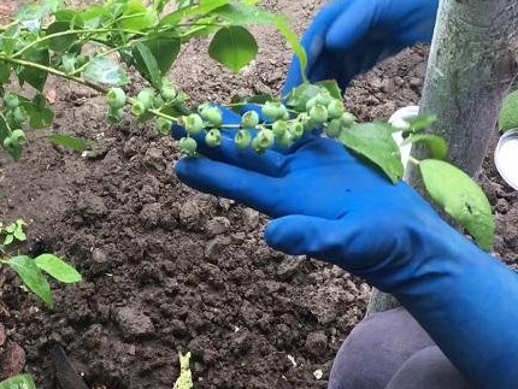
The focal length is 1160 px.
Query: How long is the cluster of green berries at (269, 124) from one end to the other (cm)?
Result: About 10.0 cm
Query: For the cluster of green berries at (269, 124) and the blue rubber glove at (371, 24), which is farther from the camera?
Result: The blue rubber glove
